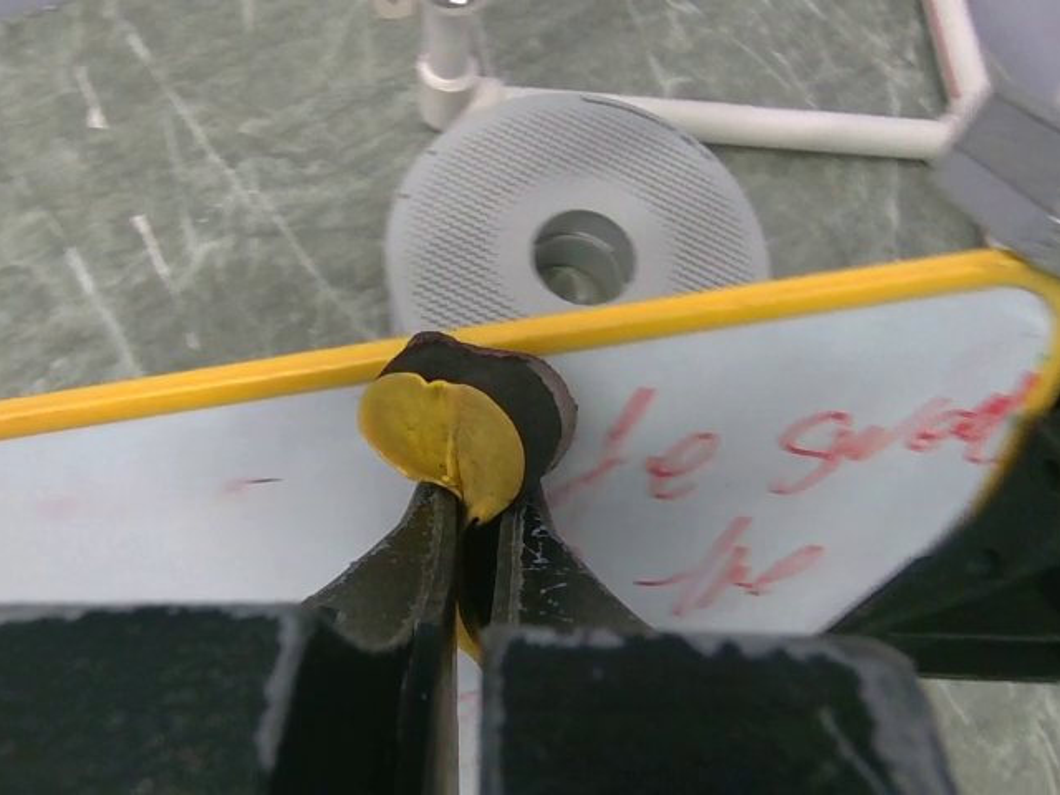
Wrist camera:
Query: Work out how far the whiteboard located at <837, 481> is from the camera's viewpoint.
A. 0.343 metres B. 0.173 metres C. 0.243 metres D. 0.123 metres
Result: B
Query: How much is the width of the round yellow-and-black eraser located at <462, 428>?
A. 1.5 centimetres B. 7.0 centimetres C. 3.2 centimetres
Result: C
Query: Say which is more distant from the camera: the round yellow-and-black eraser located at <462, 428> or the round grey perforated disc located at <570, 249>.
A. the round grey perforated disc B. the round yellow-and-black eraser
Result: A
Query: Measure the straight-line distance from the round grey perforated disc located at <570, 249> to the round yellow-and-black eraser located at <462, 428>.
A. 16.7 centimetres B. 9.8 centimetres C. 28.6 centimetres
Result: C
